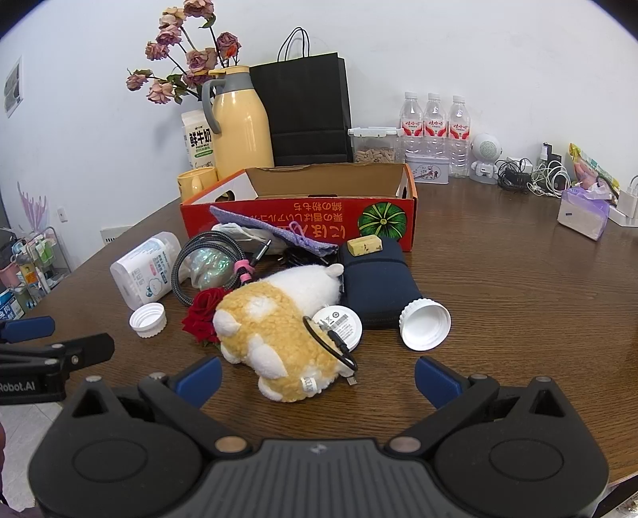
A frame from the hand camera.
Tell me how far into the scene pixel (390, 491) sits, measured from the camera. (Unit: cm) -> 4.3
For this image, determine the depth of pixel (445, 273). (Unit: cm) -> 31.6
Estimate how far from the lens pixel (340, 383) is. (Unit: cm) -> 20.7
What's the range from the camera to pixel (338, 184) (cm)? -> 55.0
